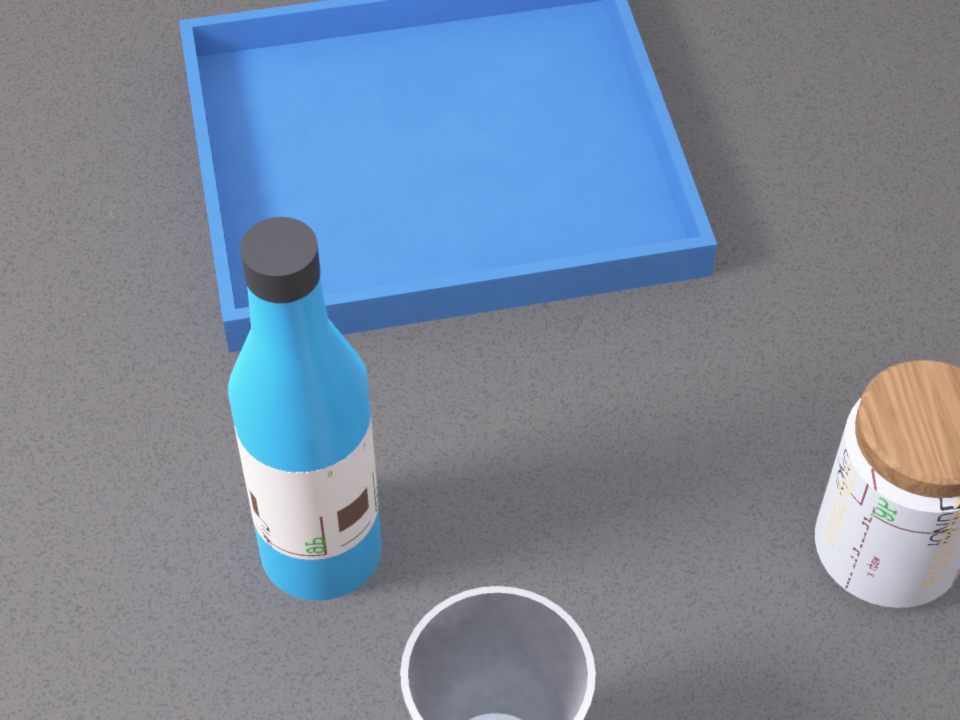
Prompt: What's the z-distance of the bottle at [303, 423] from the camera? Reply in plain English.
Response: The bottle at [303, 423] has a depth from the camera of 72.9 cm.

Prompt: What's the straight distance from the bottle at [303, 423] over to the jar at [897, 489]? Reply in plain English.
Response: From the bottle at [303, 423] to the jar at [897, 489] it is 26.2 cm.

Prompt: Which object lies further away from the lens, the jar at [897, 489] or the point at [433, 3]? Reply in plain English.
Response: Out of the jar at [897, 489] and the point at [433, 3], the one further from the camera is the point at [433, 3].

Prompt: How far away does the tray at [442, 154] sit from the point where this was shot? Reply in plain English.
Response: The tray at [442, 154] is at a depth of 101.5 cm.

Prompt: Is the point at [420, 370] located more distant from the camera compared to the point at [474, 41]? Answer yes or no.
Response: No

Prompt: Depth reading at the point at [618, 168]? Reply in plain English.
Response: From the viewpoint of this photo, the point at [618, 168] is 100.8 cm away.

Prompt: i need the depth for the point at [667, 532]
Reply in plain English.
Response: Measured from the camera, the point at [667, 532] is 86.9 cm away.

